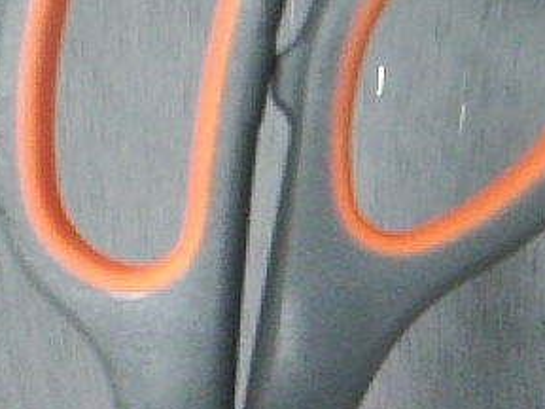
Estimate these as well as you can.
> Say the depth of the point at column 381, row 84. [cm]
35.7 cm
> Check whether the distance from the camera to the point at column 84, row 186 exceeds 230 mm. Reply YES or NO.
YES
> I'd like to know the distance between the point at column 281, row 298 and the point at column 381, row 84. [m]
0.251 m
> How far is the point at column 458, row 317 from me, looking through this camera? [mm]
312 mm
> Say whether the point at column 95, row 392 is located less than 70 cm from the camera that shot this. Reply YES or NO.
YES
